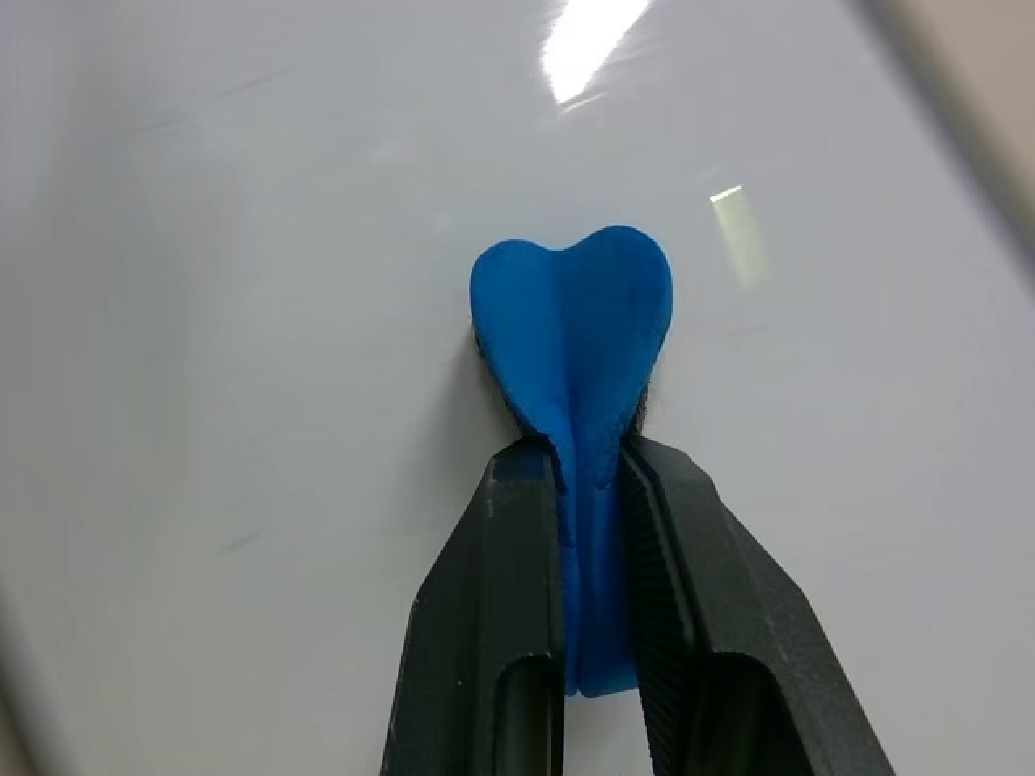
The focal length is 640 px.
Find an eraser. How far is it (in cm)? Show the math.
Location: (574, 322)
Edges: (571, 246), (571, 691)
Size in pixels = 691 − 246 = 445 px
Actual size ≈ 6.9 cm
Distance from the camera = focal length × actual size / size in pixels = 640 × 6.9 / 445 = 9.9 cm
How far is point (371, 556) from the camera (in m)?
0.114
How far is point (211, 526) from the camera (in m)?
0.118
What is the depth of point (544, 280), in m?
0.107
